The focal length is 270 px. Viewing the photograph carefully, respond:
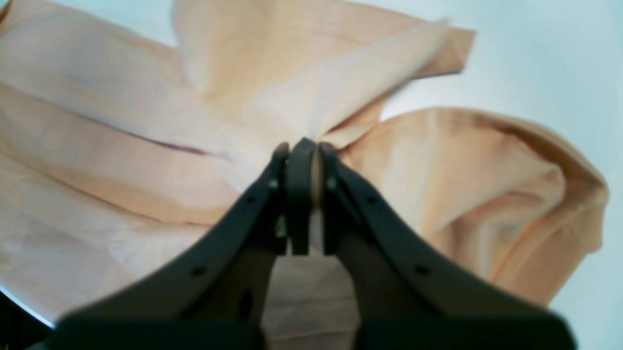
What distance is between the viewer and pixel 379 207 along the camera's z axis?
0.080 metres

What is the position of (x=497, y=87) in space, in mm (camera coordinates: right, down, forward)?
(136, -65, 195)

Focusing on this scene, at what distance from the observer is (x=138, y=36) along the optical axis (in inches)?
8.60

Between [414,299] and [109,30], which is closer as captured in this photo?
[414,299]

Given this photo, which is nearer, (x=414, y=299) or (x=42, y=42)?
(x=414, y=299)

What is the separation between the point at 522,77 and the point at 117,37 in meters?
0.320

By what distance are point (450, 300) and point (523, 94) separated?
20.9 cm

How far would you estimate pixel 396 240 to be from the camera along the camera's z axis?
67mm

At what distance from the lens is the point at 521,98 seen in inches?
7.58

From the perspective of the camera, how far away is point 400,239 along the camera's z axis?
67 mm

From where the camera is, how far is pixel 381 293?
0.223 feet

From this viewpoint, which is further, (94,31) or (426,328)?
(94,31)

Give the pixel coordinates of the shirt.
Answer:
[121,121]

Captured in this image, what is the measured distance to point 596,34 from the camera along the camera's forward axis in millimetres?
184

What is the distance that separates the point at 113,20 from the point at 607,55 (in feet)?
1.249

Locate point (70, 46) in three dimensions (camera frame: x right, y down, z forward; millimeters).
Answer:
(-204, -109, 222)

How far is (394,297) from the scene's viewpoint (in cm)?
6.2
